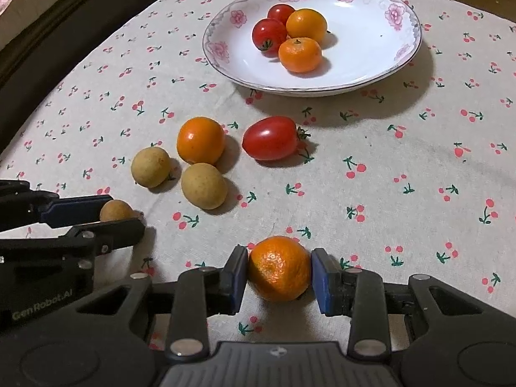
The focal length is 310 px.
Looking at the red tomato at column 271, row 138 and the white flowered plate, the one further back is the white flowered plate.
